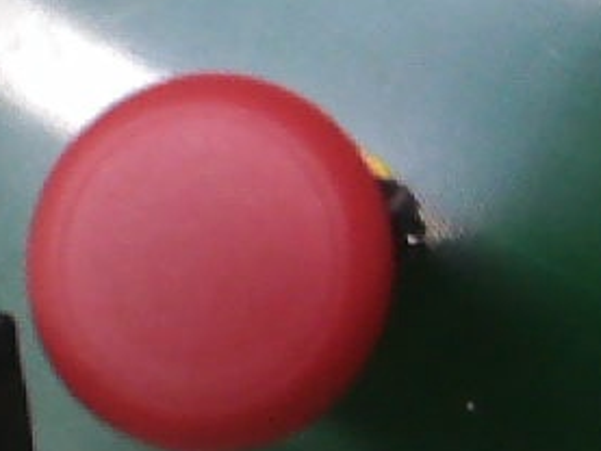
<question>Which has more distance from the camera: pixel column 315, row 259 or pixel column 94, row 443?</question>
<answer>pixel column 94, row 443</answer>
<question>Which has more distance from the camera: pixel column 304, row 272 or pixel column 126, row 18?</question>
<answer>pixel column 126, row 18</answer>
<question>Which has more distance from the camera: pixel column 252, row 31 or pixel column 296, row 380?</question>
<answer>pixel column 252, row 31</answer>
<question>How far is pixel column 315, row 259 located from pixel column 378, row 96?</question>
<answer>9.0 cm</answer>
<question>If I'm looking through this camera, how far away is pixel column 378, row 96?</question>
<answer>18.1 cm</answer>
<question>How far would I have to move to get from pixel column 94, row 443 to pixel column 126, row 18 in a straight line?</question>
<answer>7.2 cm</answer>
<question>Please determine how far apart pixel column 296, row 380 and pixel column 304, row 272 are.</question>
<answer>0.9 cm</answer>
